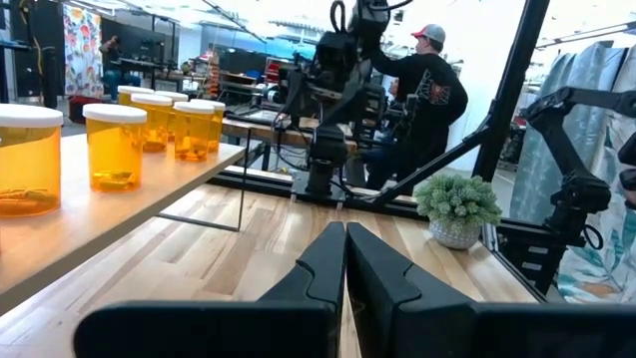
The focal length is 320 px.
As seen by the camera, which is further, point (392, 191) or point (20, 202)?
point (392, 191)

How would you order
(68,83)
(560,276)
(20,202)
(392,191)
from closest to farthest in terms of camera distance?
(20,202) < (392,191) < (560,276) < (68,83)

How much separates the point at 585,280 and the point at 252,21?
4.697 m

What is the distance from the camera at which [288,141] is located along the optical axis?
1.729 meters

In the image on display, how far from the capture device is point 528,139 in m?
3.162

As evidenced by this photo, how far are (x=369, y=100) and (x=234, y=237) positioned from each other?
1.085ft

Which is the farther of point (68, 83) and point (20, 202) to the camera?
point (68, 83)

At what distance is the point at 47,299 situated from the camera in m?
0.342

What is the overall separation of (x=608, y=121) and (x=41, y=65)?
5240 mm

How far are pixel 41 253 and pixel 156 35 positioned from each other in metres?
5.477

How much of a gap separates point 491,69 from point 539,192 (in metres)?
1.983

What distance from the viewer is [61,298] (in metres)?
0.347

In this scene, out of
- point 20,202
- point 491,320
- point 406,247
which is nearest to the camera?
point 491,320

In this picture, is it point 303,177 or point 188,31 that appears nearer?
point 303,177

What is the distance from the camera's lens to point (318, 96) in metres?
0.604

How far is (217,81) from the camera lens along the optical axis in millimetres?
4803

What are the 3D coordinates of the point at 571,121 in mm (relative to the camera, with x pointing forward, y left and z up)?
(2438, -1943, 443)

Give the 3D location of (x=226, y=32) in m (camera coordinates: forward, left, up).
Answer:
(4.660, 1.323, 2.112)

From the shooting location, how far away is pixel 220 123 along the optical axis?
442 millimetres

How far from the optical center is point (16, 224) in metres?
0.202

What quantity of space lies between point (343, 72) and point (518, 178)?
10.968 ft

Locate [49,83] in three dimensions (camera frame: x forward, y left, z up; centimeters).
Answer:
(358.9, 298.7, 106.5)

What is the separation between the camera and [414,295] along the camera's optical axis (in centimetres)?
6.0
